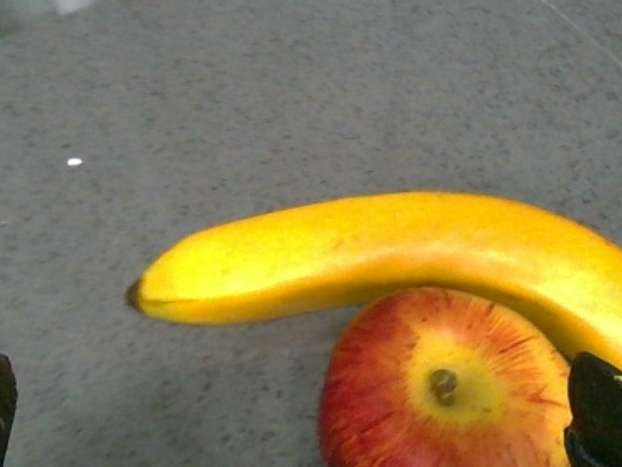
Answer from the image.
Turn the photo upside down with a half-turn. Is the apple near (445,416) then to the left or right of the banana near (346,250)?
left
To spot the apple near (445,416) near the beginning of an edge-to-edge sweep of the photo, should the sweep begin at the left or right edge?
right
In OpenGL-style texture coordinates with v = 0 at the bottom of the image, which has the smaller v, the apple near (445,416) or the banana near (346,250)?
the apple
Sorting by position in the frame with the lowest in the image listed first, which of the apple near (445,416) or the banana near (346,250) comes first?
the apple
